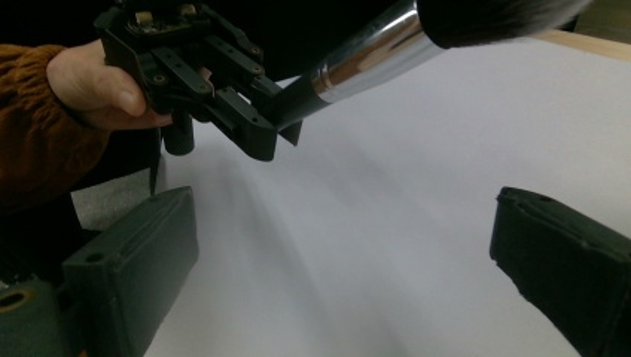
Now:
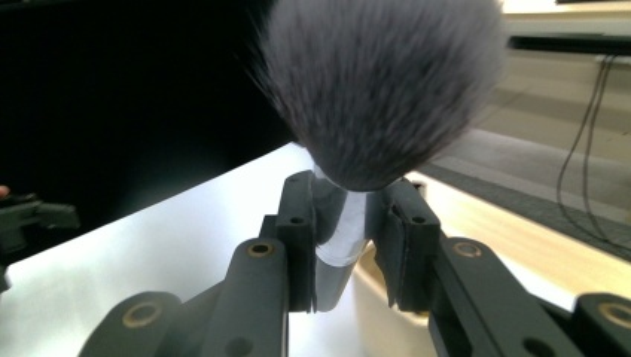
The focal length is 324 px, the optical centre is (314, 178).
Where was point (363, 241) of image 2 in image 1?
moved
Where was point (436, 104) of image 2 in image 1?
moved
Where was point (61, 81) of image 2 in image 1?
out of view
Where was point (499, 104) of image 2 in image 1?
out of view
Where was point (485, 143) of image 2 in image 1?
out of view
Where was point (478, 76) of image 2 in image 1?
moved
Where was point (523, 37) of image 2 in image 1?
out of view
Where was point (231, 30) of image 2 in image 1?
out of view
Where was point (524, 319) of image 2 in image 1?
on the gripper
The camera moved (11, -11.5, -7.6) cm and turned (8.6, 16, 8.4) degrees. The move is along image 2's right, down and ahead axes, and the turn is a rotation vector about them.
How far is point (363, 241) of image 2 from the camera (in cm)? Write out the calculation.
Same point in image 1: it moved, so can't triangulate
Depth ≈ 9.3 cm
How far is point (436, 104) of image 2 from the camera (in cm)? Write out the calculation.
Same point in image 1: it moved, so can't triangulate
Depth ≈ 5.8 cm
